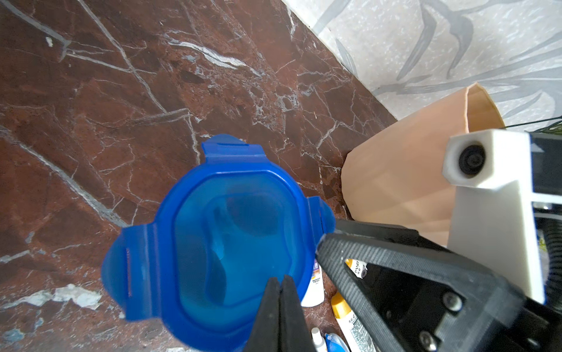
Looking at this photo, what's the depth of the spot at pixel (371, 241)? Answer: 10.6 cm
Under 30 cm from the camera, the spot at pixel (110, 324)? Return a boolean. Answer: true
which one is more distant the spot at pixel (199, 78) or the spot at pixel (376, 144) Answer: the spot at pixel (376, 144)
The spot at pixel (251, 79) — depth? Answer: 29.4 cm
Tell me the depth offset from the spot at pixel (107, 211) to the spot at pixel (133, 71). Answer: 3.2 cm
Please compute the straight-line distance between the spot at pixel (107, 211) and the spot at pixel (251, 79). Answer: 23.1 cm
